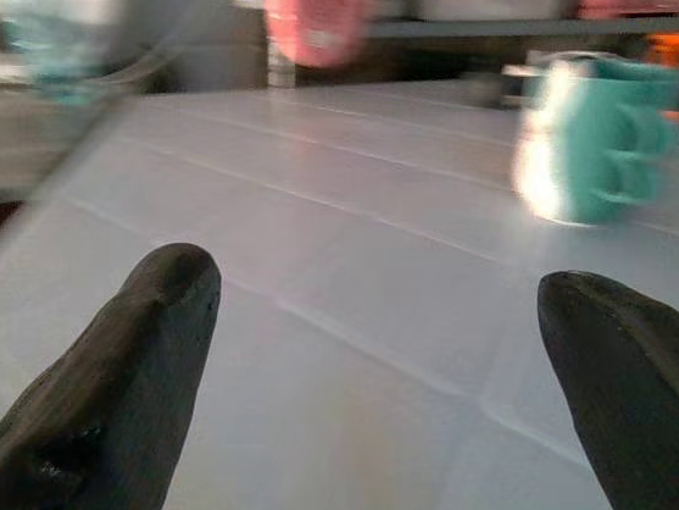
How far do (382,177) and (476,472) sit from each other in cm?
26.6

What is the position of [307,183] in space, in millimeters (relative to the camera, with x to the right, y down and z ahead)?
(-24, -55, 379)

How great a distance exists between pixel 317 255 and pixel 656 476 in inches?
8.80

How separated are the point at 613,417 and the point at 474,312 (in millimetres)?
159

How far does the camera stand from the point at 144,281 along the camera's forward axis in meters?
0.081

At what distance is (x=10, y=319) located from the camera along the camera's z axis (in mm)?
235

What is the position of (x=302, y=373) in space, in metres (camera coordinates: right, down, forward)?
(-0.015, 0.047, 0.198)

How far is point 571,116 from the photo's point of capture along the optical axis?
0.280m

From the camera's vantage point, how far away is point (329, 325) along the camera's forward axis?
22.5 centimetres

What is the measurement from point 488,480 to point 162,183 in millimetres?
323

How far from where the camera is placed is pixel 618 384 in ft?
0.243

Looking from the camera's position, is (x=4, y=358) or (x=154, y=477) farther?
(x=4, y=358)

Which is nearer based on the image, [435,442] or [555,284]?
[555,284]

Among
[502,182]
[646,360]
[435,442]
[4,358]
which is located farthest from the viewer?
[502,182]

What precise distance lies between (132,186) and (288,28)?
1.108ft

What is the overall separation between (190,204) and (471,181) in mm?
210

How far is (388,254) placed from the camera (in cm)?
28.1

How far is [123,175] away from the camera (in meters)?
0.407

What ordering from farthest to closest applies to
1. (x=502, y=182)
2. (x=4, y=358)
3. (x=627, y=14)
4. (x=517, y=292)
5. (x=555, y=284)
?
1. (x=627, y=14)
2. (x=502, y=182)
3. (x=517, y=292)
4. (x=4, y=358)
5. (x=555, y=284)

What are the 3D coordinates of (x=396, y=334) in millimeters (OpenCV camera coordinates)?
(25, 35, 219)

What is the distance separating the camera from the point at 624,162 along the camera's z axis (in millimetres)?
274

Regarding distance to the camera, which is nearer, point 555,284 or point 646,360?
point 646,360

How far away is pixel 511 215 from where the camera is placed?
32.5 centimetres
